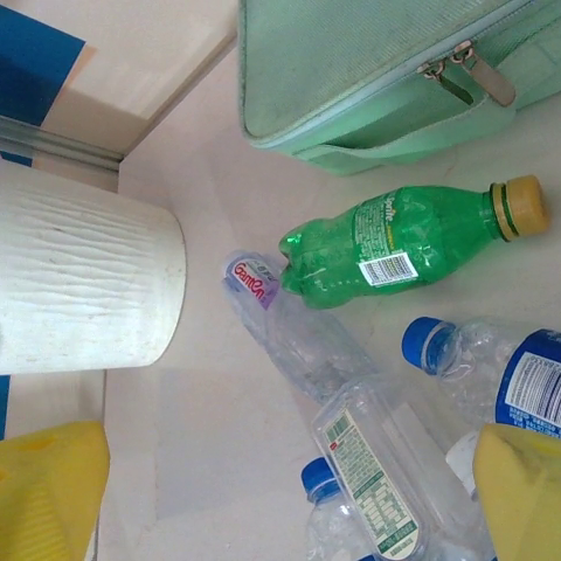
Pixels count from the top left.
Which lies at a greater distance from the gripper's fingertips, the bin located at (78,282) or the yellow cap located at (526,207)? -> bin
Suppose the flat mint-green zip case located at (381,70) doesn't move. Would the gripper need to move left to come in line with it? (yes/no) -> No.
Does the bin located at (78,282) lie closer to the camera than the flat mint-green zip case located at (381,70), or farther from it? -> farther
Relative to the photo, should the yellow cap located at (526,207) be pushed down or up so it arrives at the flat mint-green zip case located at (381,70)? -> up
